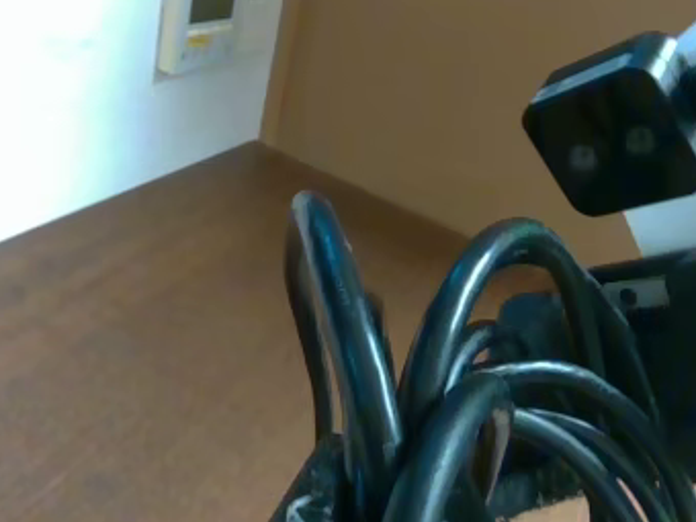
### So how far away from us is the spot at (279, 320) in this picture? Tell me briefly.
Somewhere near 64.7 cm.

### What distance separates the spot at (621, 66) from the camera? Tell me briefly.
The depth is 16.2 cm.

### What depth does the camera see the spot at (430, 389) at? Tell me briefly.
Roughly 8.8 cm from the viewpoint.

### Which has more distance from the camera: the spot at (596, 181) or the spot at (11, 31)? Tell me briefly.
I think the spot at (11, 31).

### how far away is the spot at (162, 80) from the camera in this shot
Tell me briefly.
75.2 cm.

### What's the camera's distance to the spot at (136, 105)? Tell me briefly.
73.4 cm.

### How far are the spot at (279, 320) and the spot at (621, 66) from each other? Tell me briefly.
I get 51.5 cm.

### The spot at (162, 80) and the spot at (11, 31): distance? Tell me briefly.
Around 20.4 cm.

